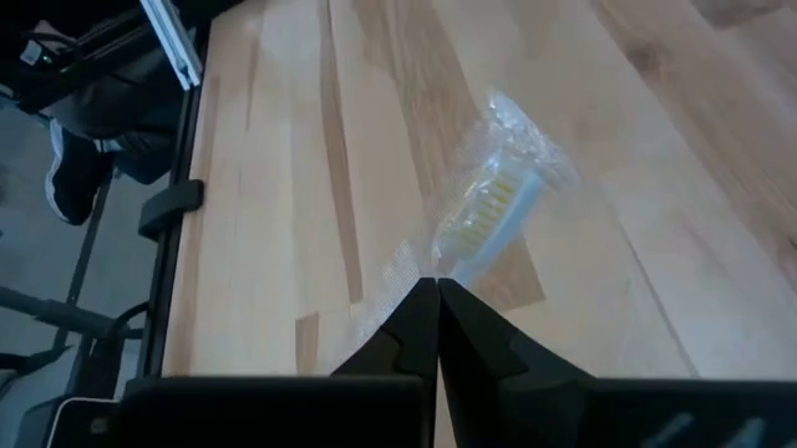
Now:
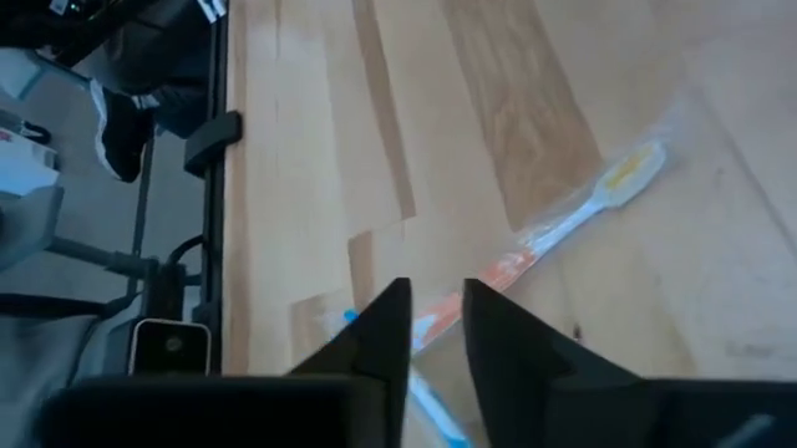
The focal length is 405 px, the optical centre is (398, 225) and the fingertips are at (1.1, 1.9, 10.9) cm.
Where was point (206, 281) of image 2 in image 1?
[146, 351]
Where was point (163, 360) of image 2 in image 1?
[85, 443]
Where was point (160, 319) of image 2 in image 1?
[87, 397]
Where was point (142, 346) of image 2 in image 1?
[62, 429]
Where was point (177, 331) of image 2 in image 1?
[105, 410]
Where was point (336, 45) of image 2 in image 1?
[302, 122]
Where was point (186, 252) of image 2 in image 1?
[129, 320]
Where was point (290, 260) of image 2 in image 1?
[237, 335]
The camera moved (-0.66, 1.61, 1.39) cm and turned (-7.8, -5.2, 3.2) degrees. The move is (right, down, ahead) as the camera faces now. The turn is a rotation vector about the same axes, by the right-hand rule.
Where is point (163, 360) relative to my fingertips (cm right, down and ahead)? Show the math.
In image 1: (85, 443)
Lens distortion: small
Corrected for the turn = (85, 443) rotated by (7.8, 5.2, -3.2) degrees = (166, 380)
Disparity in y = 380 - 360 = 20 px
Pixels from centre = 380 - 225 = 155 px
Depth = (focal length × move down - pixels from centre × move ahead) / disparity = (405 × 1.61 - 155 × 1.39) / 20 = (652.05 - 215.45) / 20 = 436.6 / 20 = 21.8 cm
Right of the camera = (x - centre x) × depth / focal length = (163 - 398) × 21.8 / 405 = -12.6 cm
Down from the camera = (y - centre y) × depth / focal length = (360 - 225) × 21.8 / 405 = 7.3 cm
Offset = (right, down, depth) - fingertips = (-12.6, 7.3, 21.8) - (1.1, 1.9, 10.9) = (-13.7, 5.4, 10.9) cm
If I closed now, would that point be between the fingertips? no
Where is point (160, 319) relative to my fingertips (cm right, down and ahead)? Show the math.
In image 1: (87, 397)
Lens distortion: small, but the point shifts too little to triangulate reliably
Estimated depth ≈ 22.7 cm
Right of the camera ≈ -13.5 cm
Down from the camera ≈ 5.3 cm
Offset = (right, down, depth) - fingertips = (-13.5, 5.3, 22.7) - (1.1, 1.9, 10.9) = (-14.6, 3.4, 11.8) cm
If I closed now, would that point be between the fingertips? no
